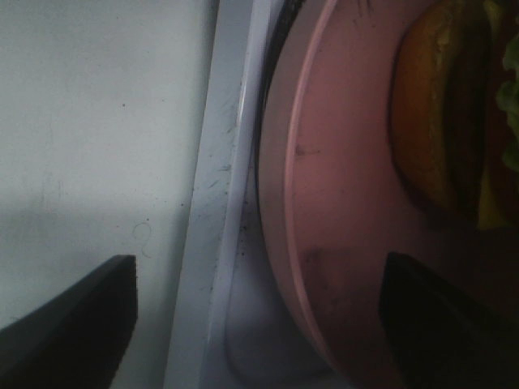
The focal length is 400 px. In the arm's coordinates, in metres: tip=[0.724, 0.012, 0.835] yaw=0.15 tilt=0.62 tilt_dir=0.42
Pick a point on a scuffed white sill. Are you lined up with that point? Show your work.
Scuffed white sill: at (220, 203)
Where the gripper would land, going straight down: (152, 214)
Offset right in the picture ≈ 0.014 m
Offset up in the picture ≈ 0.011 m
Picture right, in the arm's axes = (cos(yaw), sin(yaw)) = (cos(0.15), sin(0.15)) = (0.989, 0.149)
Picture up, in the arm's axes = (-sin(yaw), cos(yaw)) = (-0.149, 0.989)
Move = offset right × picture right + offset up × picture up = 0.014 × (0.989, 0.149) + 0.011 × (-0.149, 0.989) = (0.012, 0.013) m
Goal = tip + move = (0.724, 0.012) + (0.012, 0.013) = (0.736, 0.025) m
Length of the move = √(0.012² + 0.013²) = 0.018 m
Lined up (within 0.02 m)? 0.018 < 0.02, so yes
